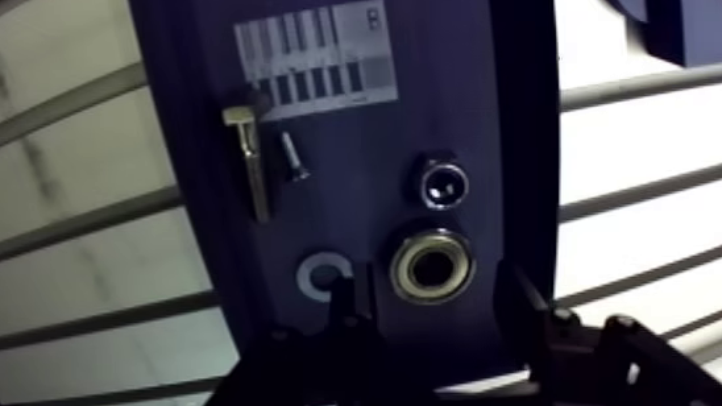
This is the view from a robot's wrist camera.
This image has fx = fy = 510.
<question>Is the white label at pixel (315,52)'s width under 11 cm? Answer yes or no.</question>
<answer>Yes.</answer>
